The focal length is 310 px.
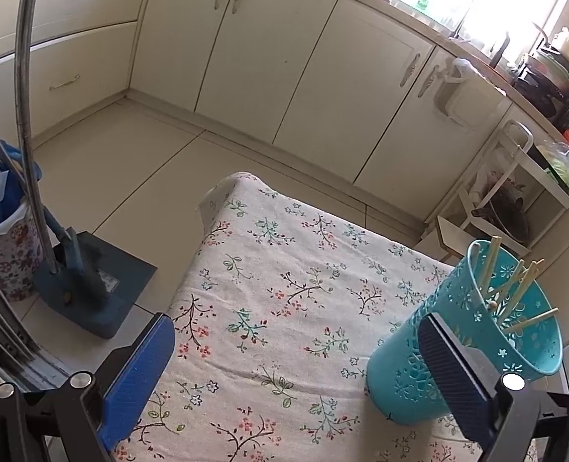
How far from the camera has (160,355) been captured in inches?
3.79

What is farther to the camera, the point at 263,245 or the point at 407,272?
the point at 407,272

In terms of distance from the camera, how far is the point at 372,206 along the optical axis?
132.5 cm

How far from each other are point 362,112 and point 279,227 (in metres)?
0.87

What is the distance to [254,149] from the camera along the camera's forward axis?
128.9 cm

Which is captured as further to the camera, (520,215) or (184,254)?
(520,215)

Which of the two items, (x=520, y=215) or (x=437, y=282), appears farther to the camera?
(x=520, y=215)

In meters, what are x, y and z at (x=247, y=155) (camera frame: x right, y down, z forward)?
(-0.158, -0.318, 1.276)

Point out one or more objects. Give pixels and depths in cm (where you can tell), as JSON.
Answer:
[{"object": "floral tablecloth", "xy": [277, 325], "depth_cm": 28.5}, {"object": "teal perforated utensil cup", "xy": [473, 335], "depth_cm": 16.4}, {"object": "white shelf rack", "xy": [513, 200], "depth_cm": 99.3}, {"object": "blue dustpan", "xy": [96, 275], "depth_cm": 56.6}, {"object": "floral bin", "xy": [3, 229]}]

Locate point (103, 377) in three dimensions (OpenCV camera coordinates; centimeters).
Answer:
(-5.1, 4.1, 6.9)

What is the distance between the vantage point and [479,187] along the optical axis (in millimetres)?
1030

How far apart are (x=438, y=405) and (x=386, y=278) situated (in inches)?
8.32

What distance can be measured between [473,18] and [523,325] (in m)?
1.68

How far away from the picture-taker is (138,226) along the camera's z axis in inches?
32.82

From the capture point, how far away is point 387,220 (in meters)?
1.33

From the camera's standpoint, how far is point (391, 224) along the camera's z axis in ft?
4.33

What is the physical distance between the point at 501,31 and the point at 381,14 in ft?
3.04

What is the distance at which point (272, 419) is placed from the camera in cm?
21.8
